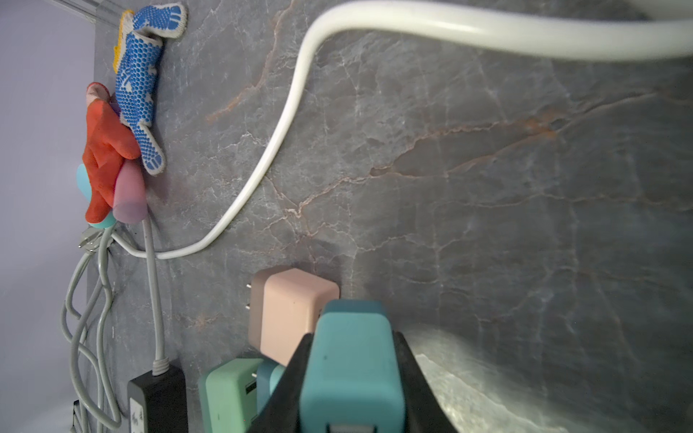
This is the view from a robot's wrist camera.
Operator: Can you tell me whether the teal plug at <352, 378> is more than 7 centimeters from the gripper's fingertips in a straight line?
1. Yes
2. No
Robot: 2
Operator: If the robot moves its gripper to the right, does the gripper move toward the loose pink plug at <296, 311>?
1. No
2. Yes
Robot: 1
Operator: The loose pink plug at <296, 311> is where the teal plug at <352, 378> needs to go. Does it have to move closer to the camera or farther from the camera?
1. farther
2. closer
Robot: 1
